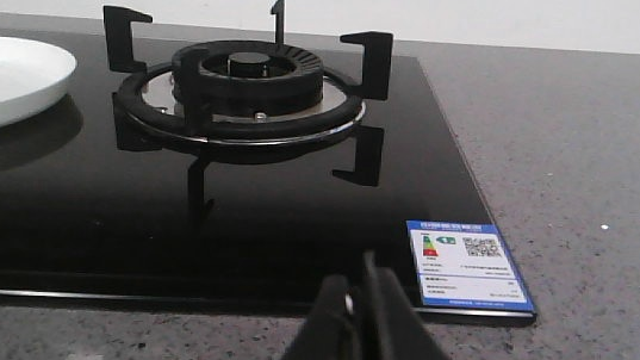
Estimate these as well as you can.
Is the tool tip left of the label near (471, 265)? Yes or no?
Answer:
Yes.
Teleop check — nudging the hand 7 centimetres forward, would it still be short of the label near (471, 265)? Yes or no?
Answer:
Yes.
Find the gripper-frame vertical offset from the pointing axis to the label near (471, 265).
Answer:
Down by 6.6 centimetres.
